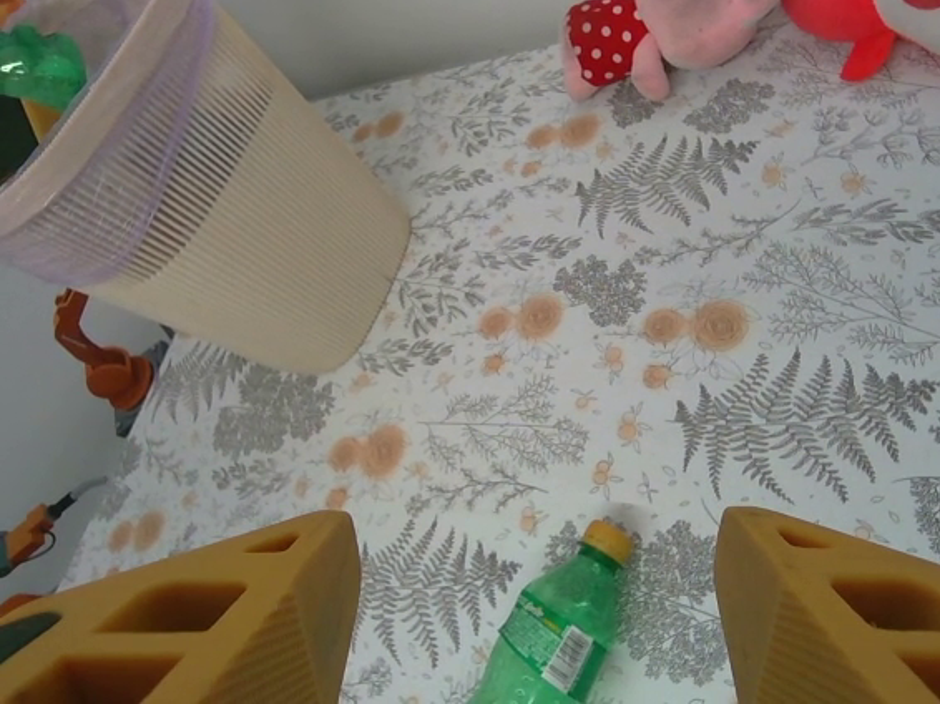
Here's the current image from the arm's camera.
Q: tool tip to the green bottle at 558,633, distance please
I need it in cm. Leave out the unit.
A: 30.7
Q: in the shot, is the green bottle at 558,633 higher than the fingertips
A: no
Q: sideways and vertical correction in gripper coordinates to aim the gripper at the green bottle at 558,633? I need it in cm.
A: right by 1.4; down by 25.2
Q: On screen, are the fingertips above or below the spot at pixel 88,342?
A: below
